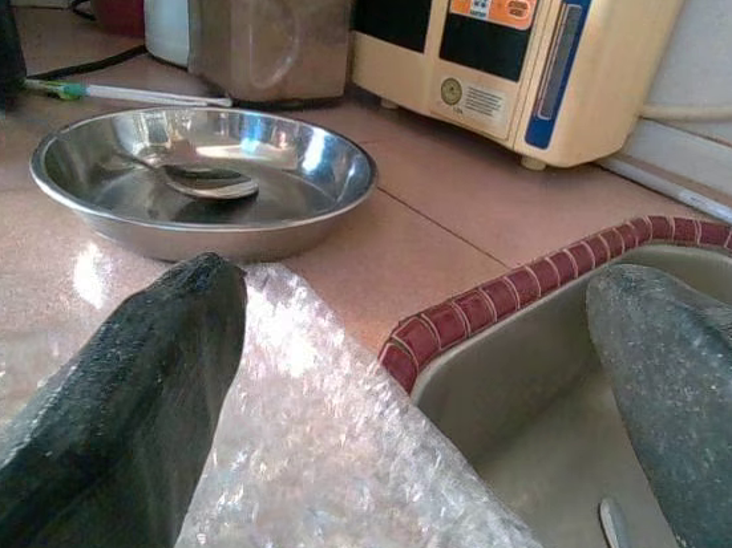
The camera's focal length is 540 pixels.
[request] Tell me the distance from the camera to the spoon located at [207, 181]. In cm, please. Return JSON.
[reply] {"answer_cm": 28.6}
